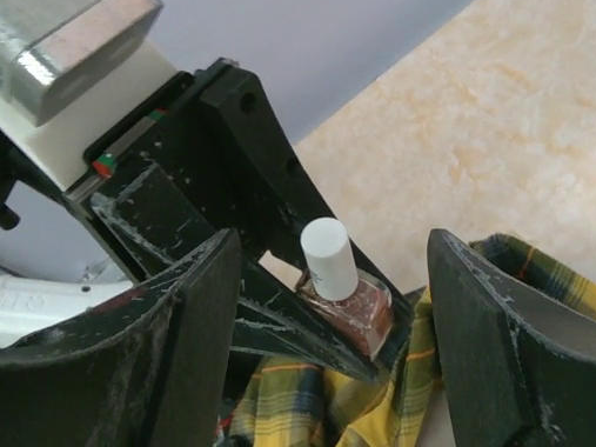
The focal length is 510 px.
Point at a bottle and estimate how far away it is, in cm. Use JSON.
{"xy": [349, 297], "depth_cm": 18.7}
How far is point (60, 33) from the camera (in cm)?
12.3
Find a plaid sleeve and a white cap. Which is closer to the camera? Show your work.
Plaid sleeve: pixel (305, 406), depth ≈ 36.3 cm
White cap: pixel (325, 241), depth ≈ 16.5 cm
Depths: 16.5 < 36.3
Answer: white cap
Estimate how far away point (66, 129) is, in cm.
16.0
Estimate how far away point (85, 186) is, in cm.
16.5
